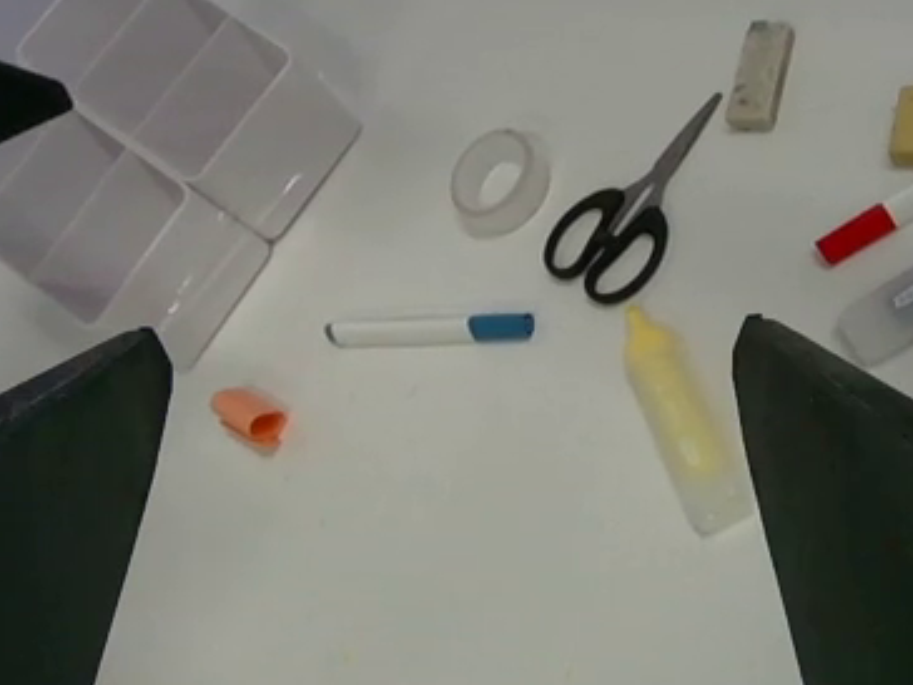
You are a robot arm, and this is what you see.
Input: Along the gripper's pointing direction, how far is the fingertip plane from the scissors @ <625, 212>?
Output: 21.6cm
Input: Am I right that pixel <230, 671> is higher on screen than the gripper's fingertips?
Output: No
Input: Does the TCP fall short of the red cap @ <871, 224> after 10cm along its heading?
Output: Yes
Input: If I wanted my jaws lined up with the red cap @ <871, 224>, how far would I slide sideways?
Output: Right: 15.7cm
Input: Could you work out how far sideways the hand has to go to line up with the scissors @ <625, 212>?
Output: Right: 7.2cm
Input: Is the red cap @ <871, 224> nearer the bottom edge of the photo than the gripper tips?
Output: No
